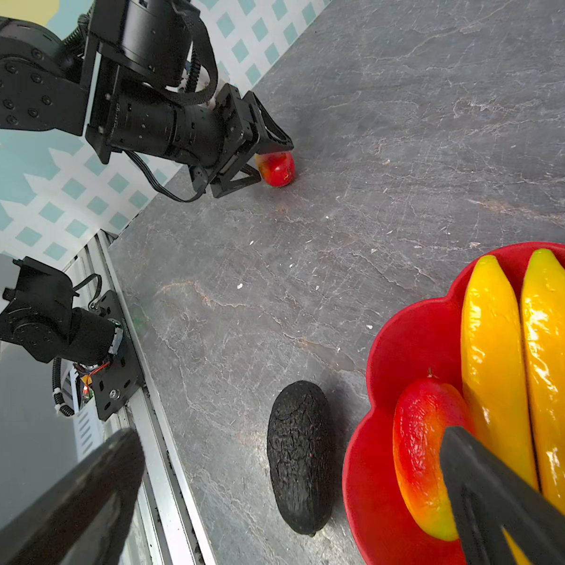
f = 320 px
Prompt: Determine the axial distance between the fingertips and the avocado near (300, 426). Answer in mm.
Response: 95 mm from the fingertips.

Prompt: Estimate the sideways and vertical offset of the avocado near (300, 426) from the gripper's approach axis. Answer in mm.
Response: You'd move 8 mm right and 110 mm down.

